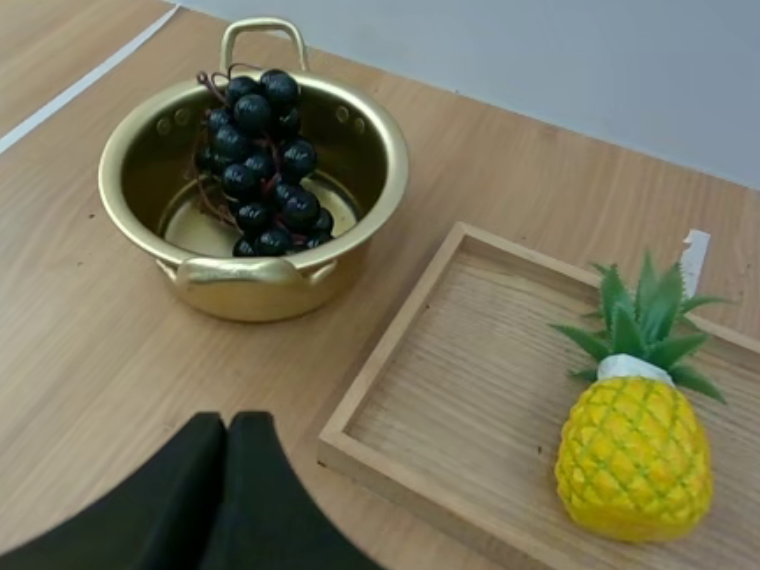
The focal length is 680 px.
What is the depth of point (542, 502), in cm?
30.5
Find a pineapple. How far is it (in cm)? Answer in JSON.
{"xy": [632, 456], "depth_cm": 26.1}
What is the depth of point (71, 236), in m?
0.43
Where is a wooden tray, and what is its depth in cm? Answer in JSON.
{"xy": [453, 412], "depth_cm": 33.6}
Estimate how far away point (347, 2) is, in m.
0.52
